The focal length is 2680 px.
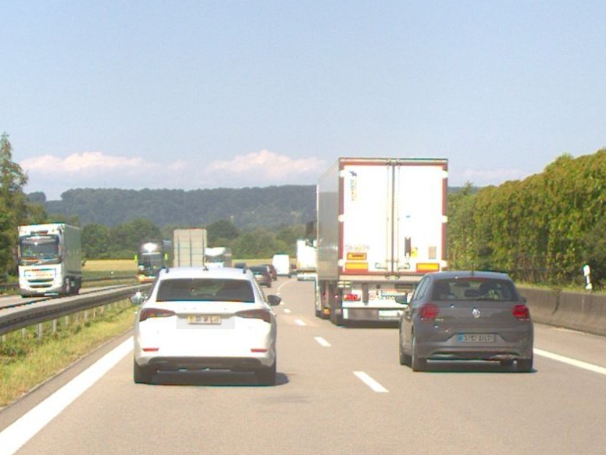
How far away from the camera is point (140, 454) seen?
2016 centimetres

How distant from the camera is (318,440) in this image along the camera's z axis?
2179 cm

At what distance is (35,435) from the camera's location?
22.2 meters

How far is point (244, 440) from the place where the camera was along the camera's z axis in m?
21.7

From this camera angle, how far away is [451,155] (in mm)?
62804

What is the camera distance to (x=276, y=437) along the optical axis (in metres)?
22.5

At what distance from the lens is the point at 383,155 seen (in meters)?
62.8

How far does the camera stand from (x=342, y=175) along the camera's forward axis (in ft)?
251
